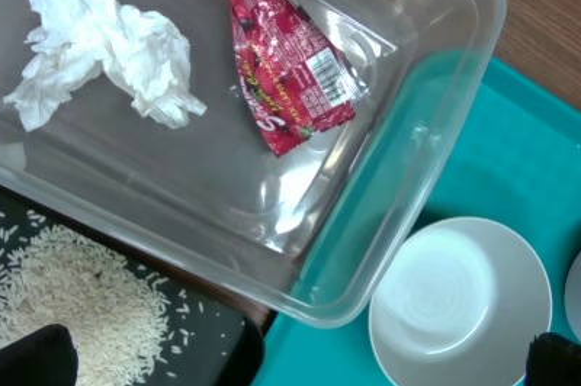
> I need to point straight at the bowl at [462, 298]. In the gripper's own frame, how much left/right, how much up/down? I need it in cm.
right: 11.3 centimeters / down: 14.6 centimeters
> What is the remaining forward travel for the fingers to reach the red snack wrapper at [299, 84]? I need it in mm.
~210 millimeters
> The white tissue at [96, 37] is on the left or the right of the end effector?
left
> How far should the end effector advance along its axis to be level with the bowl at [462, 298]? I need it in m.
~0.194 meters
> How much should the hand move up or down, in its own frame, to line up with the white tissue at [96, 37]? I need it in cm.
up: 3.5 centimeters
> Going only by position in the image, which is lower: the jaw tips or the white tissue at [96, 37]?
the jaw tips
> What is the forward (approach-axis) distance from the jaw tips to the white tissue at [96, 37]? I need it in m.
~0.175 meters
